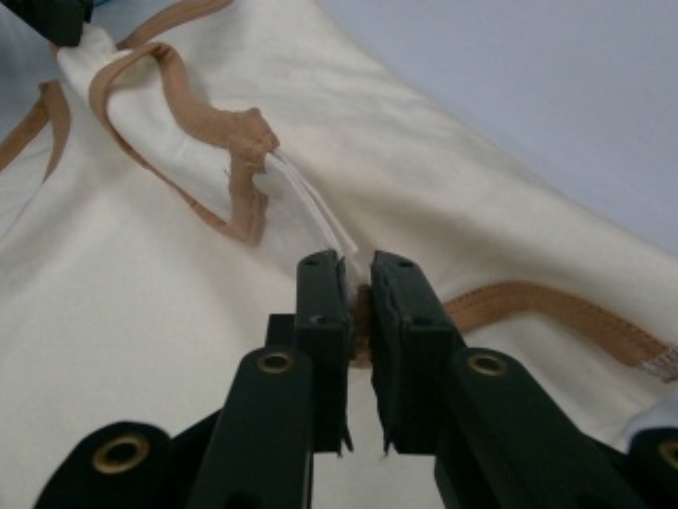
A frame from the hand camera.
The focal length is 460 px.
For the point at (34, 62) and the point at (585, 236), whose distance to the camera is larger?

My answer is the point at (34, 62).

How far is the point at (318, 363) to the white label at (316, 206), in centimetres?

Around 6.5 centimetres.

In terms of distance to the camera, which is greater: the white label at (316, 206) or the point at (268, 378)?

The white label at (316, 206) is the farther one.

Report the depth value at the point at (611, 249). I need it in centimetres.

Roughly 14.2 centimetres.

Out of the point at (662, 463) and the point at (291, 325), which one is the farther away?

I think the point at (291, 325).

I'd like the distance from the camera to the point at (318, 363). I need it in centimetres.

I'd estimate 7.6 centimetres.

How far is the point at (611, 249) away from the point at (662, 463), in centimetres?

Just about 10.1 centimetres.

